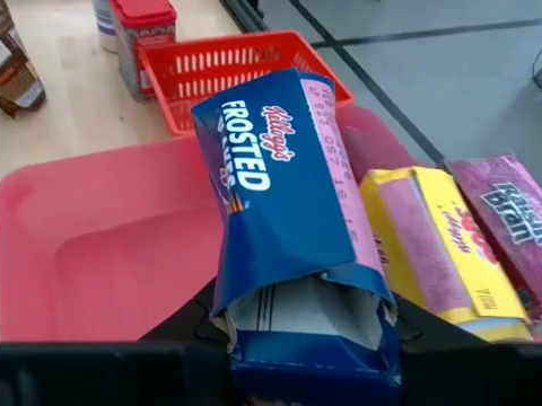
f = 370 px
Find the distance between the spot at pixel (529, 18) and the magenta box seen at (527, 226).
Looks like 11.3 ft.
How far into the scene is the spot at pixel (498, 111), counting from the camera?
Around 6.5 ft.
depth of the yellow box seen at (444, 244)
That's 0.4 ft.
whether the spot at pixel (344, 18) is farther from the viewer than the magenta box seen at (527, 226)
yes
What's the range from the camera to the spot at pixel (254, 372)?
Somewhere near 0.2 ft.
